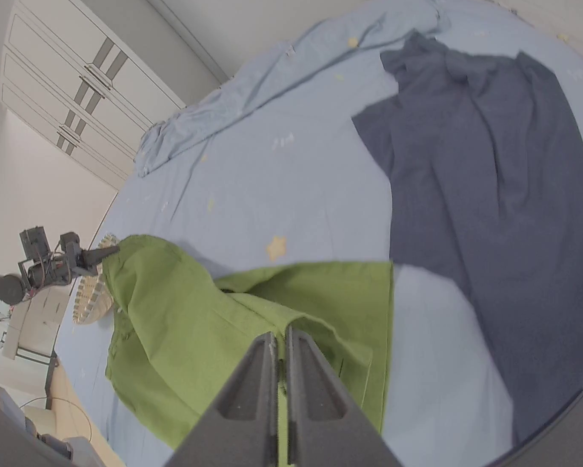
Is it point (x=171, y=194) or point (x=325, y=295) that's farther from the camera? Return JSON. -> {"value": "point (x=171, y=194)"}
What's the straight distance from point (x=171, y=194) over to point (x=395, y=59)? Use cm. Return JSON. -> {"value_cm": 67.7}
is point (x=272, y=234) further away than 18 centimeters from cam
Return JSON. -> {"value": true}
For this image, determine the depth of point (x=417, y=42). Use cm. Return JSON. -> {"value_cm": 34.1}
